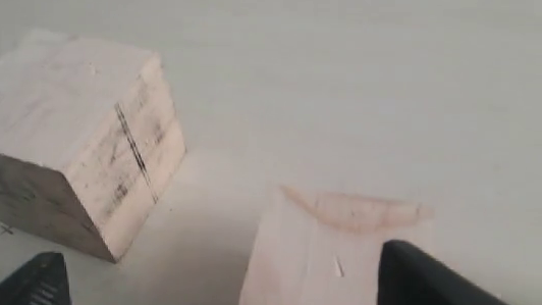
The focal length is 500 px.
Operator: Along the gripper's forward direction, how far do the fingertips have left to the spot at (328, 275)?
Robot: 4.1 cm ahead.
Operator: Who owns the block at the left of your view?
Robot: I can't tell from the photo.
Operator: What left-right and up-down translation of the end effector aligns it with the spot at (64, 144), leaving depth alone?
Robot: The move is 6.2 cm left and 0.1 cm up.
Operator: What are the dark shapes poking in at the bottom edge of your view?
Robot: My gripper's fingertips.
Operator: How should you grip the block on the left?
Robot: Close the fingers squarely on two opposite flat faces so it doesn't twist or slip.
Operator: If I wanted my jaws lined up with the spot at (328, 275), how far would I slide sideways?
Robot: Around 3.7 cm right.
